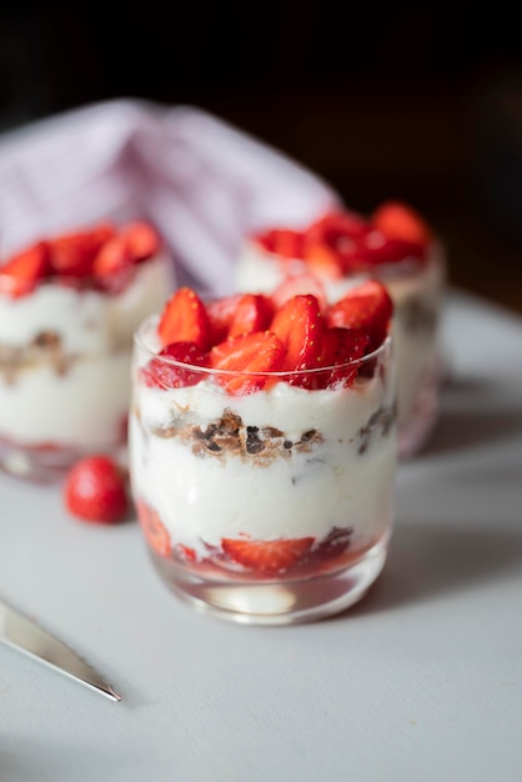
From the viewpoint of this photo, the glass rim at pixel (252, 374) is 18.5 in away.
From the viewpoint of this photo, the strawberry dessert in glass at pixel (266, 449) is 18.9 in away.
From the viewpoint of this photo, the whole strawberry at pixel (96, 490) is 22.4 in away.
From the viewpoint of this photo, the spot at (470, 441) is 25.3 in away.
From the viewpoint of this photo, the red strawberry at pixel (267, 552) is 19.3 in away.
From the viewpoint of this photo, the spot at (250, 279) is 25.1 in away.
